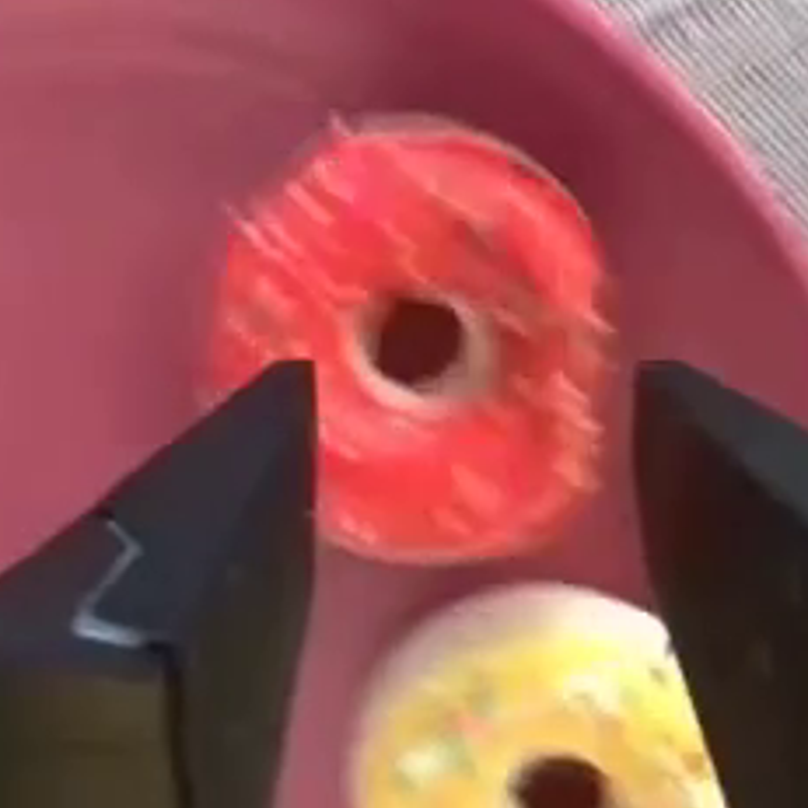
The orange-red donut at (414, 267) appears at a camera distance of 13.3 cm.
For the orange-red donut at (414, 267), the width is 4.7 cm.
